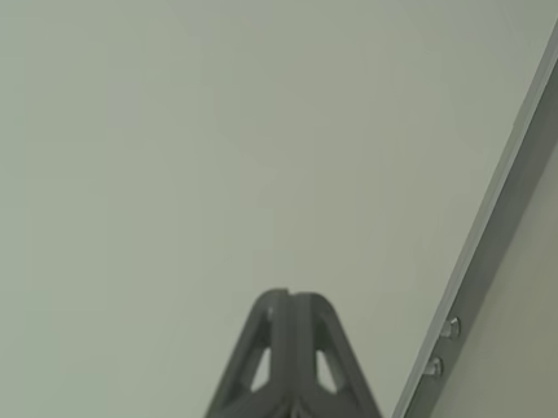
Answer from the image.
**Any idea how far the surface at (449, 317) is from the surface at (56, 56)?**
28 inches

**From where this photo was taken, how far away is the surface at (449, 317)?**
41 inches

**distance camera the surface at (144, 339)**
36 inches

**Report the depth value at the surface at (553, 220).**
33 inches

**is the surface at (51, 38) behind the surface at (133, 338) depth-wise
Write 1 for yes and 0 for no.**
0

